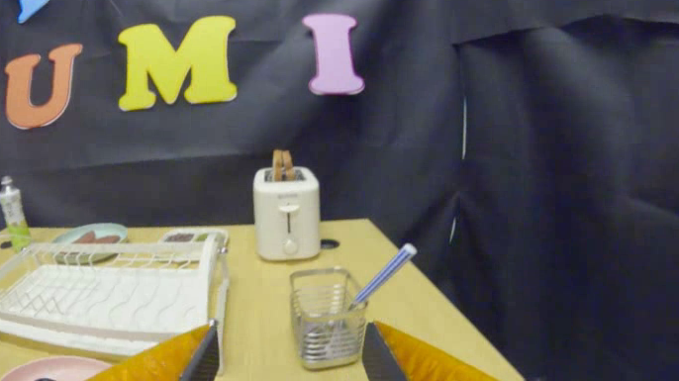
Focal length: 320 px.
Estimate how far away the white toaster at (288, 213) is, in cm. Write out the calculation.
Physical size: about 11.7 cm
Opposite edges: (254, 214), (319, 213)
Apparent size = sqrt((319 - 254)^2 + (214 - 213)^2) = 65 px
Distance from the camera = focal length * physical size / apparent size = 320 * 11.7 / 65 = 57.6 cm
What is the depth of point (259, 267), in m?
0.579
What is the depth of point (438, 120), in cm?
89.7
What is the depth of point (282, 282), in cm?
51.7
